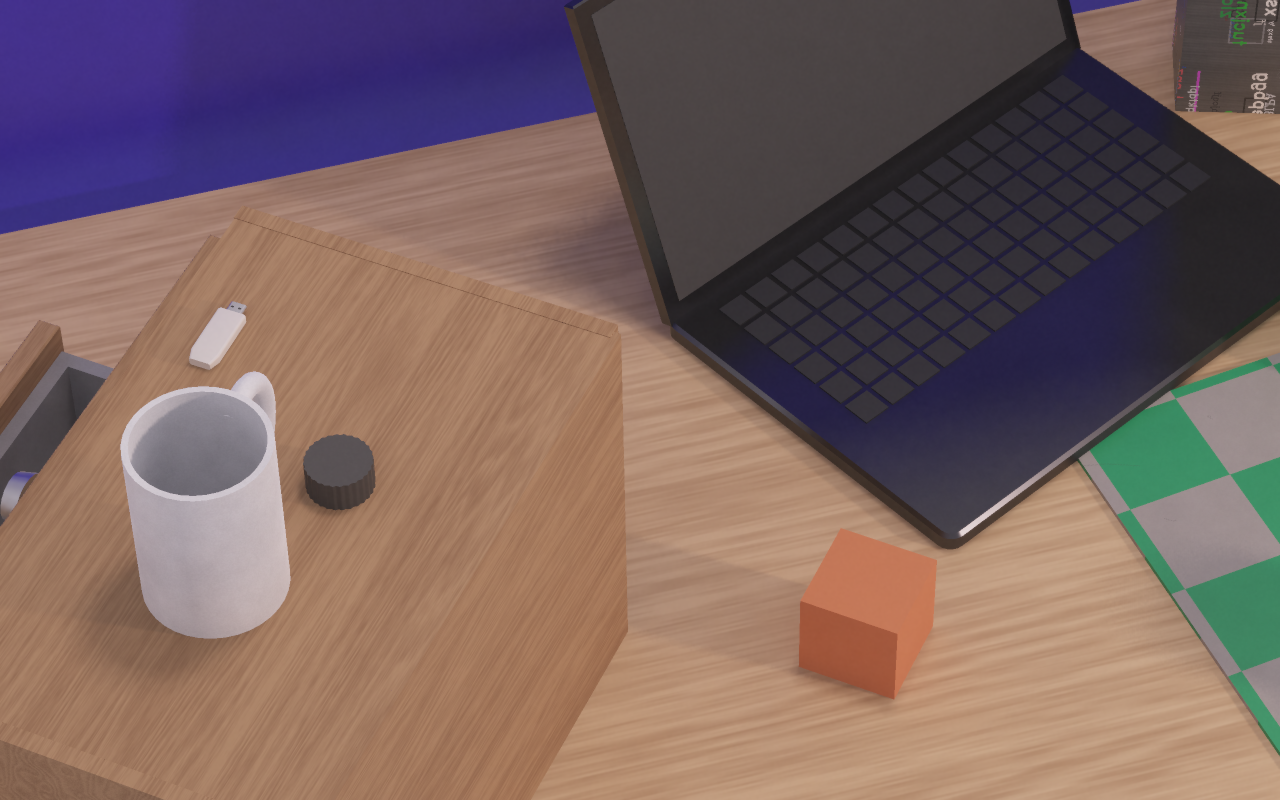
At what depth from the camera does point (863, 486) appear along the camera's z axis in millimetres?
2186

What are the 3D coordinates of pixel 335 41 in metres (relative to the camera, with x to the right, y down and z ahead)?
(-0.167, -0.197, 2.340)

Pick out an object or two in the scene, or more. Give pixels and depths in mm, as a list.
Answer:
- cap (339, 472): 1891 mm
- plug (218, 336): 1962 mm

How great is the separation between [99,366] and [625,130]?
0.974 ft

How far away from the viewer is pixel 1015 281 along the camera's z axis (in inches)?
89.37

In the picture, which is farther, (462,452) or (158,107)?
(158,107)

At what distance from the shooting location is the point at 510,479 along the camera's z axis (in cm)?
190.8

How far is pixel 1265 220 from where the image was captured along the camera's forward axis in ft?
7.541

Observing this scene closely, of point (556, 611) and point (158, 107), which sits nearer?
point (556, 611)

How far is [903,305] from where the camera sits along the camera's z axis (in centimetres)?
225.8

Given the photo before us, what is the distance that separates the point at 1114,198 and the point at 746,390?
9.50 inches

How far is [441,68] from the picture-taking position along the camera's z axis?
2376mm

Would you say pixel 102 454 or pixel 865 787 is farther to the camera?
pixel 865 787

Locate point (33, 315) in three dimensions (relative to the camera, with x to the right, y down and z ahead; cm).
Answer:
(-32.4, -4.5, 227.9)

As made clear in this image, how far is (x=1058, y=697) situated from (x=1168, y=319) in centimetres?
25.5

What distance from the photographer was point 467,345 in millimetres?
1963

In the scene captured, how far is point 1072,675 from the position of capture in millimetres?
2105

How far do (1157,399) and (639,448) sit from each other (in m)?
0.272
